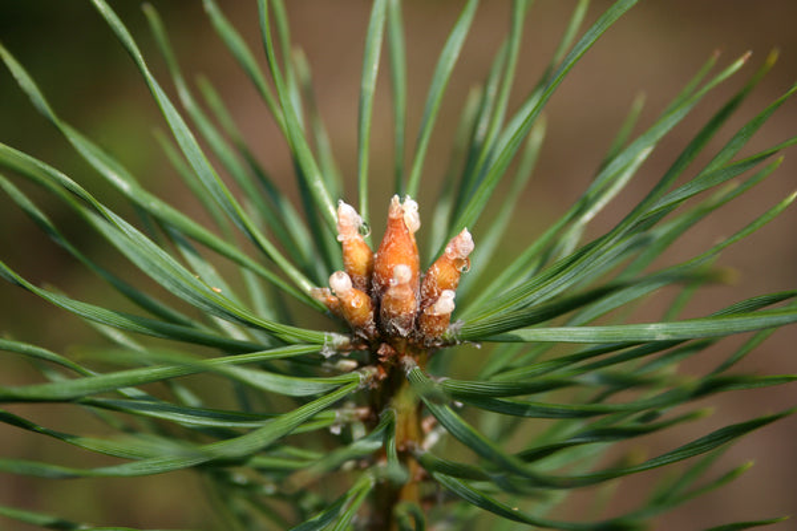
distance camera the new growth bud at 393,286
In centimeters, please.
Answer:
8.7 cm
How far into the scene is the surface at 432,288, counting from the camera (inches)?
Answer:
3.6 in
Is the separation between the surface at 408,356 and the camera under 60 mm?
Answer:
nope
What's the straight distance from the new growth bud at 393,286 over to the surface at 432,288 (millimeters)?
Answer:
6 mm
